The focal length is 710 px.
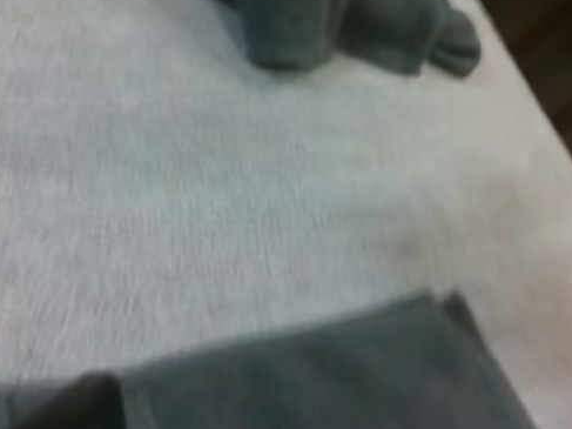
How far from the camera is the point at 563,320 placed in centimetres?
37.8

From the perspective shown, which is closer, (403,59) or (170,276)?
(170,276)

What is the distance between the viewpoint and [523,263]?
383 mm

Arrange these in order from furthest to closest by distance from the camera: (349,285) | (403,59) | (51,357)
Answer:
(403,59) → (349,285) → (51,357)

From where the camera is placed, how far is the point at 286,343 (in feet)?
0.91

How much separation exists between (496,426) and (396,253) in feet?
0.29

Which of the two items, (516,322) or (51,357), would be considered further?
(516,322)

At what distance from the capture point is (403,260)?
0.33 meters

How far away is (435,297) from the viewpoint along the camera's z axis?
0.33 m

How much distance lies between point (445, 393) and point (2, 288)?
18.4 cm

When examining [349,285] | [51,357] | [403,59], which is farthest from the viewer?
[403,59]

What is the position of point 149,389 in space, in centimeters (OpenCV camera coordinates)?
(-4.4, 5.7, 24.0)

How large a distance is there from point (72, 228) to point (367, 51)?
0.22 metres

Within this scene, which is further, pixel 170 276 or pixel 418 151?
pixel 418 151

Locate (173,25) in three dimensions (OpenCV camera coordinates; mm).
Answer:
(-49, -83, 318)

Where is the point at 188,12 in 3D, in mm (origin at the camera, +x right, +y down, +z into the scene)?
(-44, -92, 327)

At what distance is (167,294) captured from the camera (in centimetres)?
25.8

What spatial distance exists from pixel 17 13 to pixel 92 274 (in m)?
0.11

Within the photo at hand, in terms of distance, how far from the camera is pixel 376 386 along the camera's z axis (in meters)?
0.29

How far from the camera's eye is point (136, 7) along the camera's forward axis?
31.1 cm

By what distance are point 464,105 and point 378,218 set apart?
0.13 meters

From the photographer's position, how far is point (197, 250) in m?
0.27

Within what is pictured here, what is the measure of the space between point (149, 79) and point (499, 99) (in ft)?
0.81
